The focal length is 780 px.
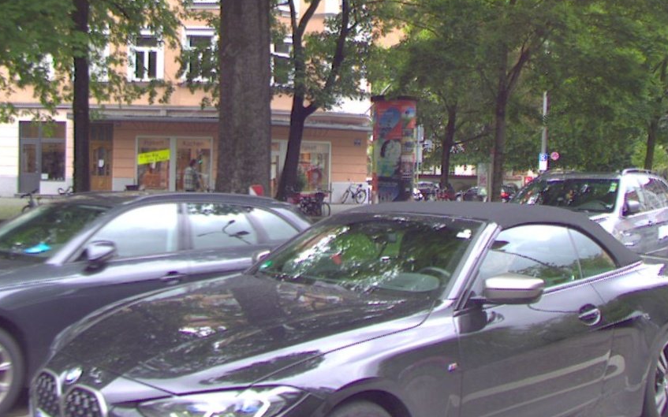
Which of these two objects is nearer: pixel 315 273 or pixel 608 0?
pixel 315 273

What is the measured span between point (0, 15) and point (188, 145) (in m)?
24.2

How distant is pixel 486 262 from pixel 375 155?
72.2ft

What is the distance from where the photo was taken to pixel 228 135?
13737 millimetres

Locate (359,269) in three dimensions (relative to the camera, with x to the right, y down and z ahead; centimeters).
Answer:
(16, 40, 545)

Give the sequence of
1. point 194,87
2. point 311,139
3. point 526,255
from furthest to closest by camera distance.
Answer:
point 311,139 → point 194,87 → point 526,255

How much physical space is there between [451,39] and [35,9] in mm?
12464

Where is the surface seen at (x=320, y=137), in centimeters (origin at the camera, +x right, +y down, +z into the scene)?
(-70, -327, 3768)

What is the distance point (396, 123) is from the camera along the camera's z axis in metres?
25.4

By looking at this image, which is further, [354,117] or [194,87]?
[354,117]

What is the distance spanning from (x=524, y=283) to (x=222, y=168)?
9.75 m

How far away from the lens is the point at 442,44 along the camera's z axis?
20.2 m

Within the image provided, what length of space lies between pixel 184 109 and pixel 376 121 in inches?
464

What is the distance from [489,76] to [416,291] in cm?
1763

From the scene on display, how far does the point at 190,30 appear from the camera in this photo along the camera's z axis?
113 feet

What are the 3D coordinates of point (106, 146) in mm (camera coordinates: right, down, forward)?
(-10286, -2693, 34386)

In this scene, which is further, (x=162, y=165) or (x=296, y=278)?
(x=162, y=165)

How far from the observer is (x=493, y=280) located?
4.72 meters

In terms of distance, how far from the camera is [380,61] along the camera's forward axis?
27.7 m

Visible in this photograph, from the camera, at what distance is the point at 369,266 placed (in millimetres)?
5592

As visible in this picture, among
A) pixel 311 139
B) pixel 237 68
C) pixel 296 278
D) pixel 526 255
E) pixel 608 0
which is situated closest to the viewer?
pixel 296 278

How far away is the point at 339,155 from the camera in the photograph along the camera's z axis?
38.4 m

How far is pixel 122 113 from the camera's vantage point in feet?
108
